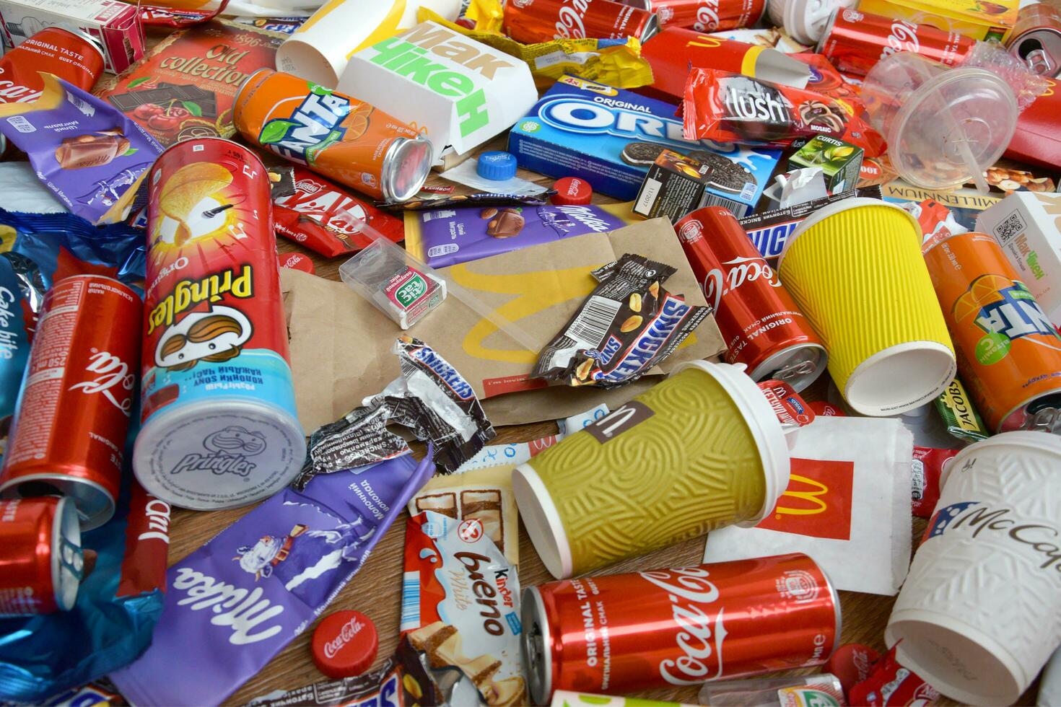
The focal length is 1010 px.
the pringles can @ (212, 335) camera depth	46.7 cm
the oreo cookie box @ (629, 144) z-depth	68.6 cm
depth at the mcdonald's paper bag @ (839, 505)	51.6 cm
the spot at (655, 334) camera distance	56.1 cm
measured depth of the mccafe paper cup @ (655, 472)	47.1 cm
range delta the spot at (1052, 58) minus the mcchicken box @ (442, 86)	12.5 cm
